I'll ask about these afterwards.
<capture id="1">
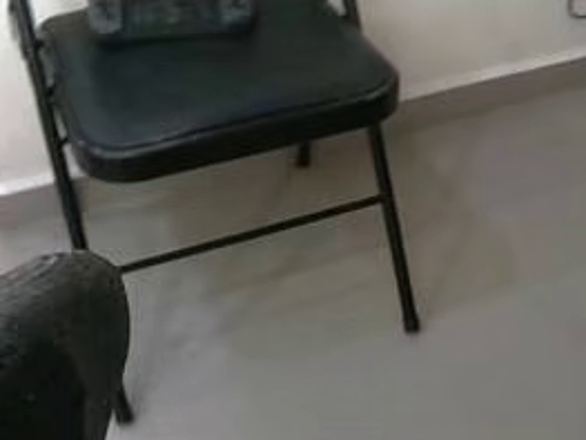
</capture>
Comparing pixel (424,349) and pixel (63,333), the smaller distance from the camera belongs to pixel (63,333).
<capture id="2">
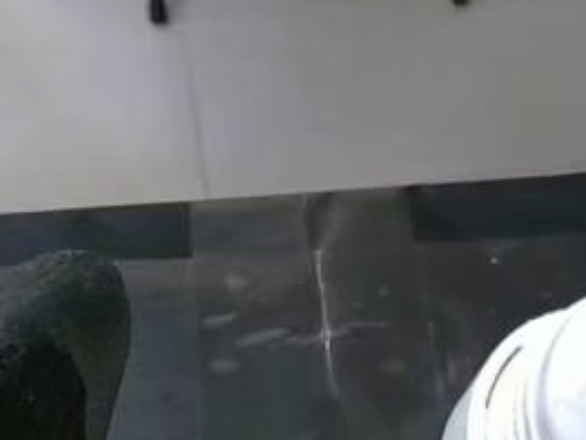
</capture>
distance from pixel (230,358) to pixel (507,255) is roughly 10.9 cm
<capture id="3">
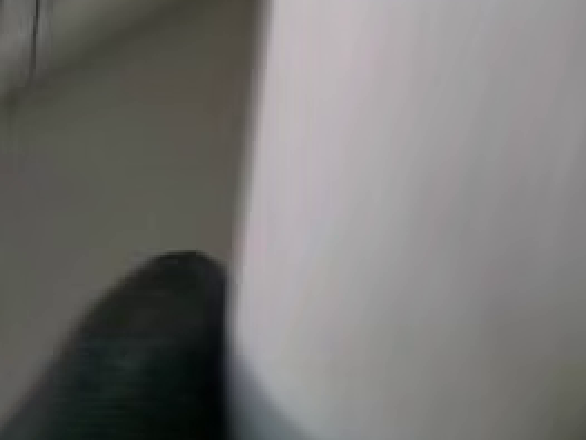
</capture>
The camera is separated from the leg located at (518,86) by 5.5 cm.
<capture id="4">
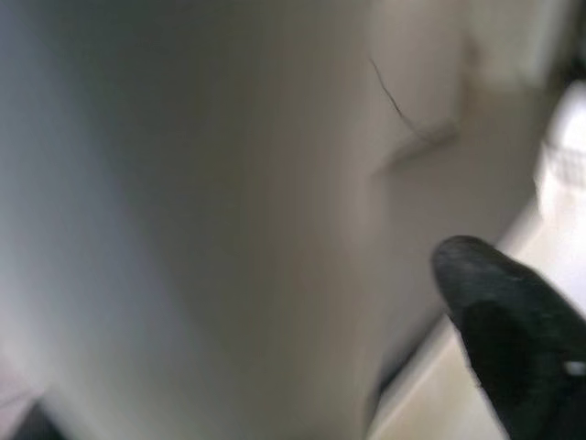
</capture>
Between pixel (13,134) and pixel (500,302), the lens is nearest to pixel (500,302).
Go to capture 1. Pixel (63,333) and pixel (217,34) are 99.4 cm apart.
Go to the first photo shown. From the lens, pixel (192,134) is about 92.7 cm away.
